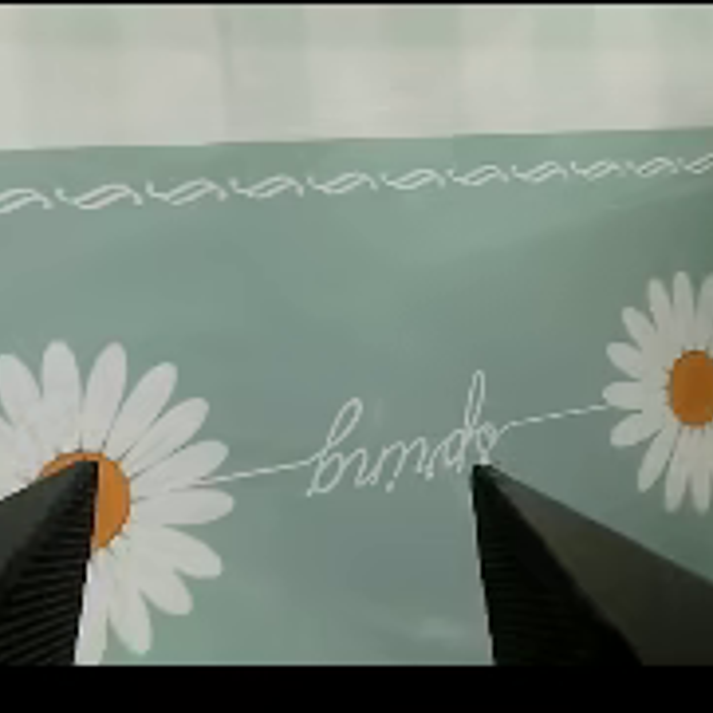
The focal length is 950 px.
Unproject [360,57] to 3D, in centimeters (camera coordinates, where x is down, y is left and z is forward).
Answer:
(-13.1, -0.2, 41.5)

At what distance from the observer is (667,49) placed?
50.1 centimetres

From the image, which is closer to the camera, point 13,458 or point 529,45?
point 13,458

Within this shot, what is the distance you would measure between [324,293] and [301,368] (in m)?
0.03

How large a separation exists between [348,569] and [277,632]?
0.131 ft

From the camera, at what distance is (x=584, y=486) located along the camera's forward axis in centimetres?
46.3

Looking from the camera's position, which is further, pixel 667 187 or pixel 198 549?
pixel 667 187

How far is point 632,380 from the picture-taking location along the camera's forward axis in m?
0.48

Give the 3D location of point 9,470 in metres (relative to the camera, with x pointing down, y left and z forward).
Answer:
(0.042, 0.127, 0.340)

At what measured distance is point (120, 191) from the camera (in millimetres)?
363

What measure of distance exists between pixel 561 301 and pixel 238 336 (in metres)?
0.17

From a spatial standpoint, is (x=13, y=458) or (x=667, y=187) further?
(x=667, y=187)

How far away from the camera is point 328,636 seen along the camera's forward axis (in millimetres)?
397

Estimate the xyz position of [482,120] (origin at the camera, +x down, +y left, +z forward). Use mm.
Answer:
(-110, -59, 445)

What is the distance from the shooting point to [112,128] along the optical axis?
1.189 feet

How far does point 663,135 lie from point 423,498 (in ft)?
0.76

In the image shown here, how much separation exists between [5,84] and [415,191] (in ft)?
0.59

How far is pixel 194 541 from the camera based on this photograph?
0.37m

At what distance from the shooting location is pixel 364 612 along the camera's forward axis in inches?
15.97

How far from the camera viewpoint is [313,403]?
398mm

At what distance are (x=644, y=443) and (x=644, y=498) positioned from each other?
0.03m
